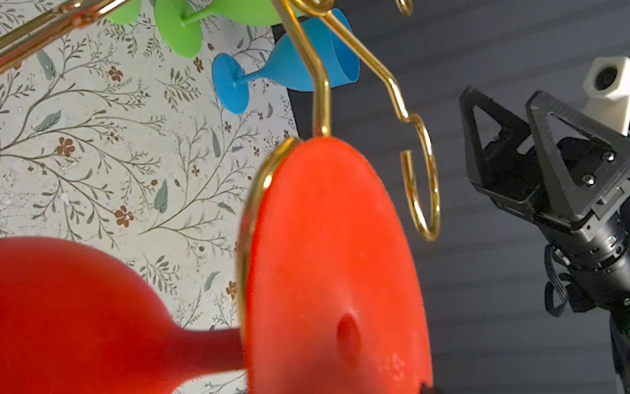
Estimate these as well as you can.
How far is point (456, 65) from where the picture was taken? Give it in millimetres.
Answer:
697 mm.
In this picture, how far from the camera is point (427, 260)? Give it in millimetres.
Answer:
787 mm.
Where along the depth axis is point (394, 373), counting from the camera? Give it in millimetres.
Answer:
106 mm.
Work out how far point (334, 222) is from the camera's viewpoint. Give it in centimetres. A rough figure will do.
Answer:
9 cm.
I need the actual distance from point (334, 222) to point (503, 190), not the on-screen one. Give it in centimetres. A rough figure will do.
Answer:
32 cm.
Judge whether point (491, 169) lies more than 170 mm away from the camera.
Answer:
Yes.
